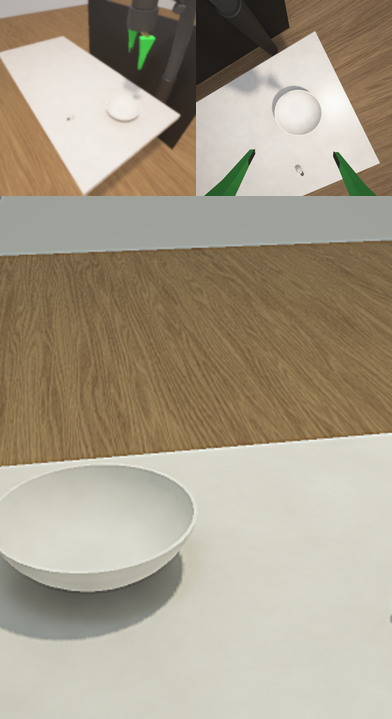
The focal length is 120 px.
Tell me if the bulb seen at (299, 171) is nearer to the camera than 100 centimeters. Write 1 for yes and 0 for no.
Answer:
1
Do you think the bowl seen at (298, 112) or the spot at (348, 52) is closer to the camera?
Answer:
The bowl seen at (298, 112) is nearer the lens.
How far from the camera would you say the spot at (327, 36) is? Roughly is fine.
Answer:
About 101 centimeters.
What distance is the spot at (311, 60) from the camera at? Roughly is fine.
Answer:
It's 42 centimeters away.
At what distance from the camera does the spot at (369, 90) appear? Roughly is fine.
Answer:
That's 107 centimeters.
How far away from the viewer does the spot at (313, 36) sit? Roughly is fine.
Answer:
Looks like 40 centimeters.
